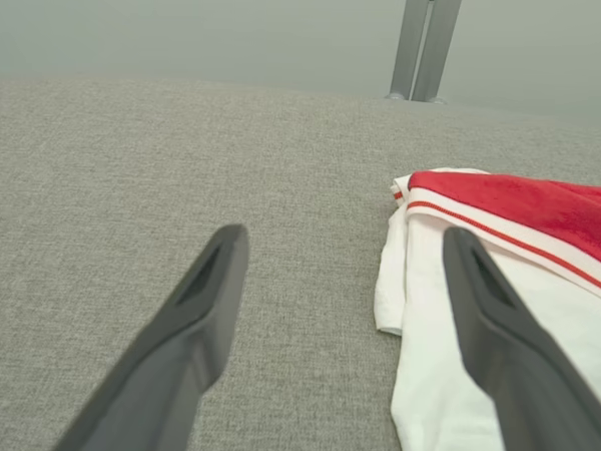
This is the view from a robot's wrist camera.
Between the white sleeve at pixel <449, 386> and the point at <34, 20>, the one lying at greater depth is the point at <34, 20>.
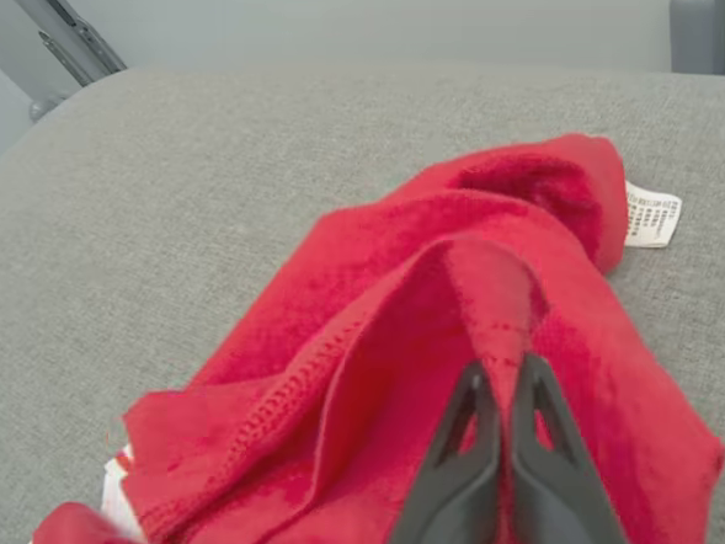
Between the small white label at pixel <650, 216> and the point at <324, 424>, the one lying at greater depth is the small white label at pixel <650, 216>.
